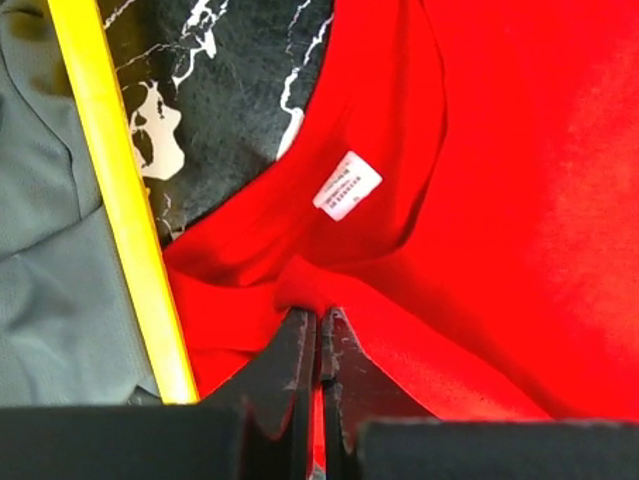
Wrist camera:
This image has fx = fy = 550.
The front-to-back separation from point (507,158) back to point (540,338) is 39mm.
The camera is separated from point (98,346) by 195mm.
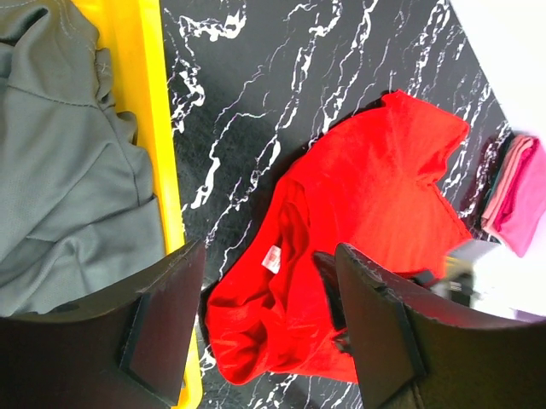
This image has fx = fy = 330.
The camera is separated from point (211,53) by 289mm.
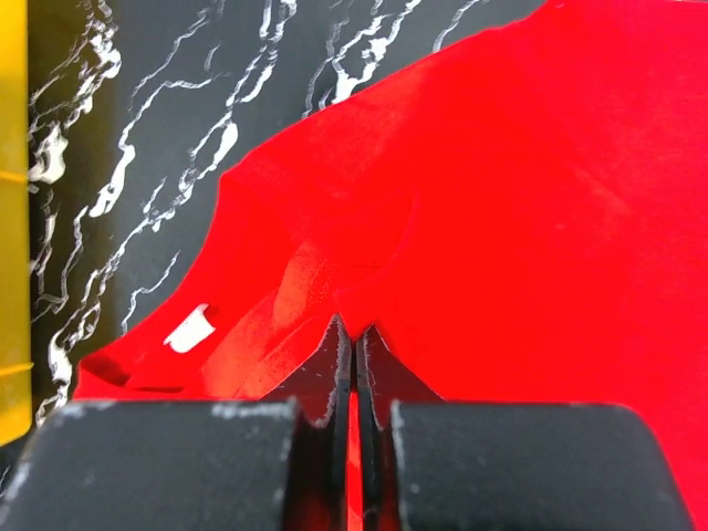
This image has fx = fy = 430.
The camera is separated from point (58,183) by 293mm.
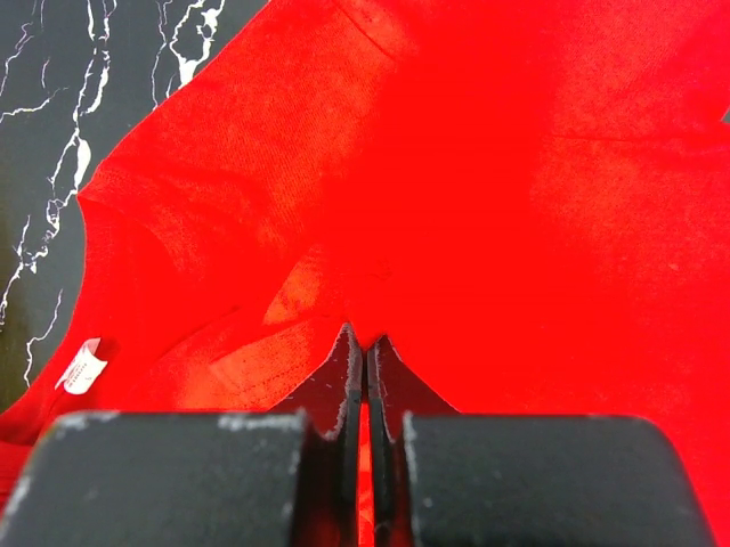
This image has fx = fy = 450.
The camera is separated from point (173,78) by 241mm.
